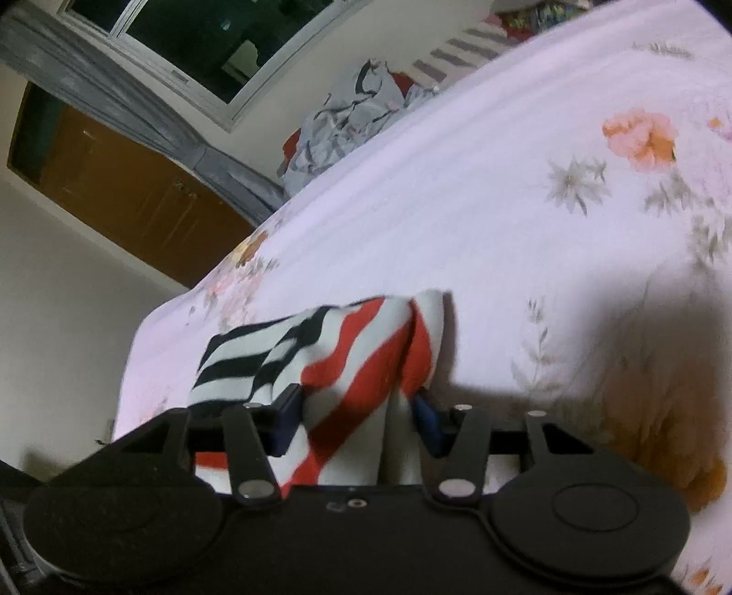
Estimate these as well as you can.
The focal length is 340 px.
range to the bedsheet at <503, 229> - 0.181 m
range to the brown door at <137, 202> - 1.742 m
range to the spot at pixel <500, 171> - 0.201 m
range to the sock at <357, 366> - 0.146 m
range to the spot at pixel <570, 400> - 0.120 m
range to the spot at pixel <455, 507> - 0.053 m
